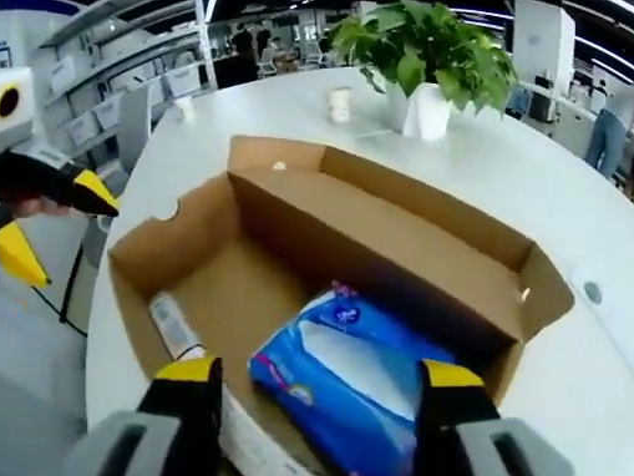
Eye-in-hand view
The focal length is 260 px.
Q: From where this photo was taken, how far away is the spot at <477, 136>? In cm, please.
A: Looks like 52.0 centimeters.
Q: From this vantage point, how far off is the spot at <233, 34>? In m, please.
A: Its depth is about 4.125 meters.
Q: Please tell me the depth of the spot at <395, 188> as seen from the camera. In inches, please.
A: 11.9 inches, roughly.
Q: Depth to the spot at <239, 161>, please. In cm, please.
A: That's 26.6 centimeters.
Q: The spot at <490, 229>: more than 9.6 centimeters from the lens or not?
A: Yes.
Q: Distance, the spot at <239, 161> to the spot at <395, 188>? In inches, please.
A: 7.2 inches
